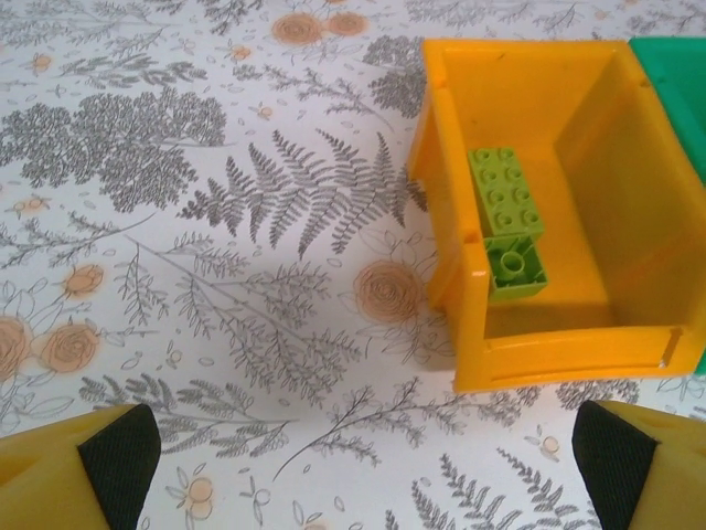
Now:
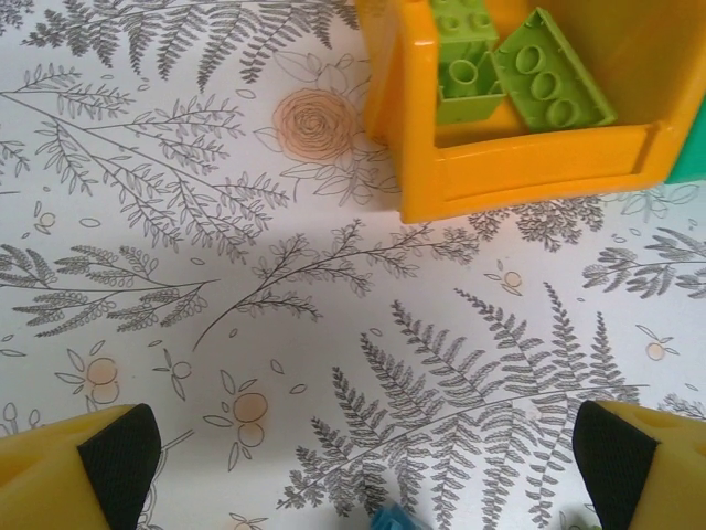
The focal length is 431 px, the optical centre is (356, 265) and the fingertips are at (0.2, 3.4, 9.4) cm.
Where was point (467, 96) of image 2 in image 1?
[515, 284]
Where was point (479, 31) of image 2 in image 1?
[528, 226]
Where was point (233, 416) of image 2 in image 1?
out of view
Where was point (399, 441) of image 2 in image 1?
out of view
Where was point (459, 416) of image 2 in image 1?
out of view
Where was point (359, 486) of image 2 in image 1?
out of view
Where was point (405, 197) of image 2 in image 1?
[457, 372]
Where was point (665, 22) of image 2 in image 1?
[680, 249]
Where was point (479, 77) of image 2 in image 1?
[525, 267]
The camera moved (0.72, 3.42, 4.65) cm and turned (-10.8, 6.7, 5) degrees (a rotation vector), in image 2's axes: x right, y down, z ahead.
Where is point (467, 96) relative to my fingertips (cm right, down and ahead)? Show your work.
Match in image 1: (515, 284)
Lens distortion: small
Corrected for the turn = (515, 284) rotated by (10.8, -6.7, -5) degrees = (459, 192)
Disparity in y = 192 - 96 = 96 px
Pixels from centre = 192 - 265 = -73 px
Depth = (focal length × move down - pixels from centre × move ahead) / disparity = (431 × 3.42 - (-73) × 4.65) / 96 = (1474.02 - (-339.45)) / 96 = 1813.47 / 96 = 18.9 cm
Right of the camera = (x - centre x) × depth / focal length = (467 - 356) × 18.9 / 431 = 4.9 cm
Down from the camera = (y - centre y) × depth / focal length = (96 - 265) × 18.9 / 431 = -7.4 cm
From the fingertips = (right, down, depth) - fingertips = (4.9, -7.4, 18.9) - (0.2, 3.4, 9.4) = (4.7, -10.8, 9.5) cm
Between the fingers? no
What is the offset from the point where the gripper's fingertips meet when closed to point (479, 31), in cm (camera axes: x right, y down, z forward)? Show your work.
Match in image 1: (528, 226)
Lens distortion: small
Corrected for the turn = (528, 226) rotated by (10.8, -6.7, -5) degrees = (470, 132)
Disparity in y = 132 - 31 = 101 px
Pixels from centre = 132 - 265 = -133 px
Depth = (focal length × move down - pixels from centre × move ahead) / disparity = (431 × 3.42 - (-133) × 4.65) / 101 = (1474.02 - (-618.45)) / 101 = 2092.47 / 101 = 20.7 cm
Right of the camera ≈ 6.0 cm
Down from the camera ≈ -11.4 cm
From the fingertips = (right, down, depth) - fingertips = (6.0, -11.4, 20.7) - (0.2, 3.4, 9.4) = (5.8, -14.8, 11.3) cm
Between the fingers? no
